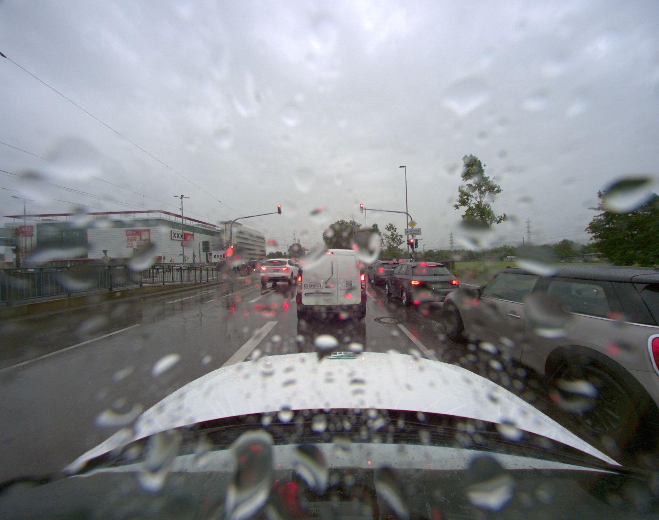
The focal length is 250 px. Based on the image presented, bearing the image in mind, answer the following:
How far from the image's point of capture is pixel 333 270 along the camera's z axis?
5880 millimetres

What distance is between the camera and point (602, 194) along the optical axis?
3021 centimetres

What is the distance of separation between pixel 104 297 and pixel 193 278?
19.4ft

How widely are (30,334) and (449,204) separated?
81.1 ft

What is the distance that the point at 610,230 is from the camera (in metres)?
29.9

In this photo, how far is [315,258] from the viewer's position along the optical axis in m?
5.96

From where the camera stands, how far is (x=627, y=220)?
28.0m

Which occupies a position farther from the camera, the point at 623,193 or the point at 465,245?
the point at 623,193

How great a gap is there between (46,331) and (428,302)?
36.1 ft

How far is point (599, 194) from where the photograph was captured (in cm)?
3033

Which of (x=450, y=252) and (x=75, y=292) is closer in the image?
(x=75, y=292)

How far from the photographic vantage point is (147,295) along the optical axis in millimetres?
10353

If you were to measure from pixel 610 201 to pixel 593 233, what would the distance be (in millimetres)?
4563

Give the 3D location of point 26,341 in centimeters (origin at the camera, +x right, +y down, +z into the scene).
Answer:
(-821, 218, 658)

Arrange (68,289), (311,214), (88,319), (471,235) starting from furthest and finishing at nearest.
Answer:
(471,235) > (88,319) > (68,289) > (311,214)

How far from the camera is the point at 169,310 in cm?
1248

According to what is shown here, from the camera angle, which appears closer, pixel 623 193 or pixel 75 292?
pixel 75 292

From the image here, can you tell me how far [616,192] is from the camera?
29327 millimetres

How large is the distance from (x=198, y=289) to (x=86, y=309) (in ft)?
19.9

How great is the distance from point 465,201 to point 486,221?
1.89 m

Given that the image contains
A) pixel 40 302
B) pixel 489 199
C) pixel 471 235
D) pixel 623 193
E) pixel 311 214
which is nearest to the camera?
pixel 311 214

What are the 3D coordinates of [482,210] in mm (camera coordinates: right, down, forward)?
(9599, -3066, 15972)

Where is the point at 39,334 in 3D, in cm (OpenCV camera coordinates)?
(-813, 207, 679)
